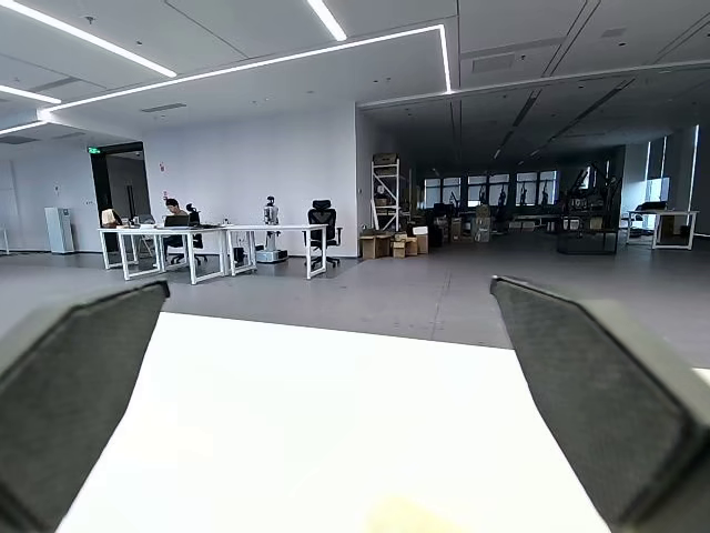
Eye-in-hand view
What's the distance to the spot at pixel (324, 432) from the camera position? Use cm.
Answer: 30.9cm.
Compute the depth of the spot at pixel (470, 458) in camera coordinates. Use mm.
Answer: 271mm.
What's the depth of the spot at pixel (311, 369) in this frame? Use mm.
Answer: 444mm.
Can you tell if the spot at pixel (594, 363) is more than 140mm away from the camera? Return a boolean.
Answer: False
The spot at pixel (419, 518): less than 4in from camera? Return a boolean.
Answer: False
